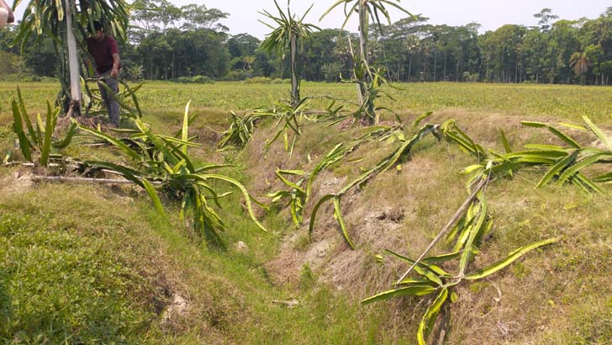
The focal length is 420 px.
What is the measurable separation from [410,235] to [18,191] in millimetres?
3707

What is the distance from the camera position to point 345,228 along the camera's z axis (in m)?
4.79

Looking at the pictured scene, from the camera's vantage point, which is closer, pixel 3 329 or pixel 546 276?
pixel 3 329

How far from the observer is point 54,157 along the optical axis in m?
4.70

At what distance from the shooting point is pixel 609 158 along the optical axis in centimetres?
380

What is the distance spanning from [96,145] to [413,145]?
438cm

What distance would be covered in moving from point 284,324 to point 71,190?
2.47 meters

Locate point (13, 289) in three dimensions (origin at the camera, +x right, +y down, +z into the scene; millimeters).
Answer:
(-1839, 731, 2637)

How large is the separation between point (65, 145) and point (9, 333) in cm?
284

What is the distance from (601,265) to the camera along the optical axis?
2.77 meters

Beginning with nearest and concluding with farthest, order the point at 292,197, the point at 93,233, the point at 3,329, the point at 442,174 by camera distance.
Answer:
the point at 3,329 < the point at 93,233 < the point at 442,174 < the point at 292,197

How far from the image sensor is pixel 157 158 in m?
5.75

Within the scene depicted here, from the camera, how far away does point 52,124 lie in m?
4.52

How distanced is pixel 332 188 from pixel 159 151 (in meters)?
2.52

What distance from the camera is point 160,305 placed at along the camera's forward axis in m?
3.35

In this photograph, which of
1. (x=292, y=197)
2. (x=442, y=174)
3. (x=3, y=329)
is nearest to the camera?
(x=3, y=329)

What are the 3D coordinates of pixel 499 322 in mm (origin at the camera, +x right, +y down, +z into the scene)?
(1329, 1029, 2881)

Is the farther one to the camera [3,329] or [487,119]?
[487,119]

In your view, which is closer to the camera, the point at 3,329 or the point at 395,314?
the point at 3,329

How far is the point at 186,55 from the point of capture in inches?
2052

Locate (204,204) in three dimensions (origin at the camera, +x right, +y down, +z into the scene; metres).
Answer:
(-1.28, 0.40, 5.29)

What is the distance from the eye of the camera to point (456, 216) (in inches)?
145

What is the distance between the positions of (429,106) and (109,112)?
8.82 meters
